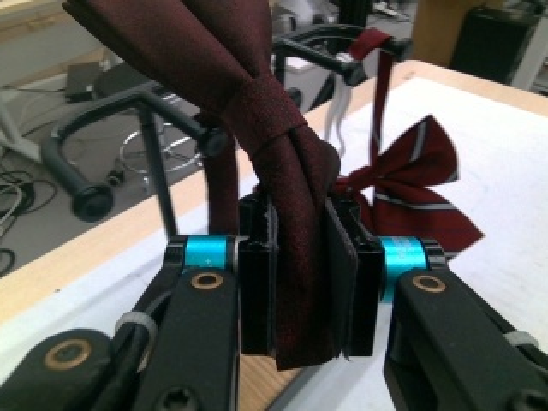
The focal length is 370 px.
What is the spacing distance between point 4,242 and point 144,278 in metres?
1.235

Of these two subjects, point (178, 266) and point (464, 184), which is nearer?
point (178, 266)

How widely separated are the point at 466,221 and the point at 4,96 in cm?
251.6

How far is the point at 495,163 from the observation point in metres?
0.442

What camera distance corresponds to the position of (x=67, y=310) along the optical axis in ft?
0.969

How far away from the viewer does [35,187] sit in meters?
1.455

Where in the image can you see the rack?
[154,110]

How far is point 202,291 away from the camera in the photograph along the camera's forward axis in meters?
0.067

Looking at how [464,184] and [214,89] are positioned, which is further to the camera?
[464,184]

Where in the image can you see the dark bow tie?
[274, 110]

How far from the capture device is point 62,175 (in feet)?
0.397

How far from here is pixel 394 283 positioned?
0.078 metres

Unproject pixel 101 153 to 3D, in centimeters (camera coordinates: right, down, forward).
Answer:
(-76.1, -23.1, 161.2)

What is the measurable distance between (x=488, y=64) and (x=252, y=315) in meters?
2.356

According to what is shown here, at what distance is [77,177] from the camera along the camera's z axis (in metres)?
0.119

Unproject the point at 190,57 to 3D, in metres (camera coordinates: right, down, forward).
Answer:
(-0.018, -0.033, 0.082)

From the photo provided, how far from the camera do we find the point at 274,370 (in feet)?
0.808

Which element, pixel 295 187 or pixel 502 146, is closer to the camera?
pixel 295 187

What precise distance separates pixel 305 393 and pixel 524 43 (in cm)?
217.0
